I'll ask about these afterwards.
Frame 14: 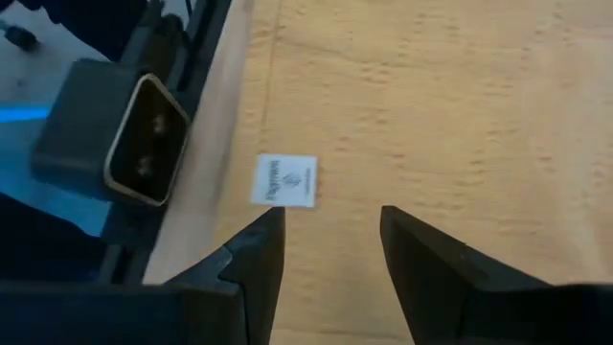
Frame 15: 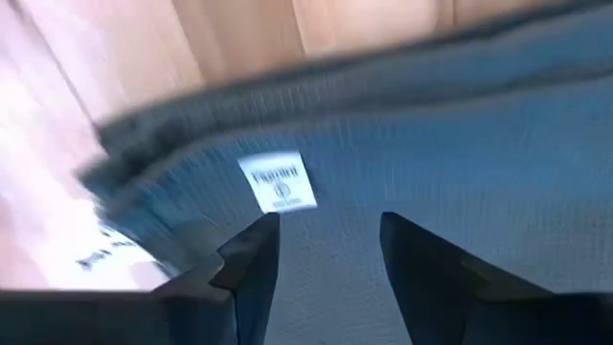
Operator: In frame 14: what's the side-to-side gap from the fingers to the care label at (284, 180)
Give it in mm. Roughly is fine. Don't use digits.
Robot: Left twenty millimetres.
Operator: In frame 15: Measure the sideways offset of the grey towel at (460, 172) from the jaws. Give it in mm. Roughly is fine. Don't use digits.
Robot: Right fifty-six millimetres.
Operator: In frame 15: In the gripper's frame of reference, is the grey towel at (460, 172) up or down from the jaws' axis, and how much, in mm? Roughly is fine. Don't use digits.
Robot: Up nine millimetres.
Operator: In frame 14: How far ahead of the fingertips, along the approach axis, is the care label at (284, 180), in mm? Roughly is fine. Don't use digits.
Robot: Forty-three millimetres.
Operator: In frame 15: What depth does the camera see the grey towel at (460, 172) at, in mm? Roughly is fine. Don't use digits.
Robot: One hundred thirty-four millimetres.
